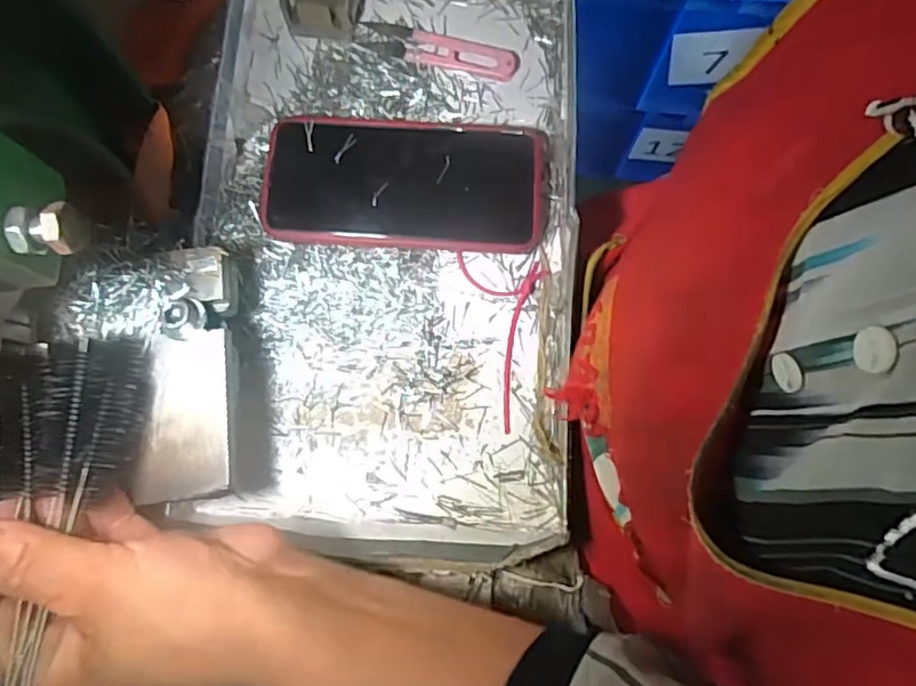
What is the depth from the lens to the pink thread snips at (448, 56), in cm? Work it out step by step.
Opposite edges: (357, 34), (518, 70)
True size across the line of sight ≈ 10.4 cm
Size in the image = √((518 − 357)² + (70 − 34)²) = 165 px
Focal length ≈ 640 px
Depth = focal length × true size ÷ size in the image = 640 × 10.4 ÷ 165 = 40.3 cm
